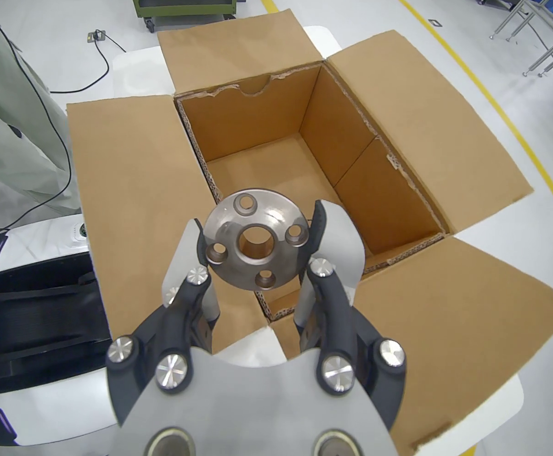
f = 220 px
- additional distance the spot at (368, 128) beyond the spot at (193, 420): 0.248 m
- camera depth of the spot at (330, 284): 0.081 m
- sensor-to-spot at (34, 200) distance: 0.628 m
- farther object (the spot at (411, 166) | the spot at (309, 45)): The spot at (309, 45)
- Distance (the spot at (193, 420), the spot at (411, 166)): 0.312 m
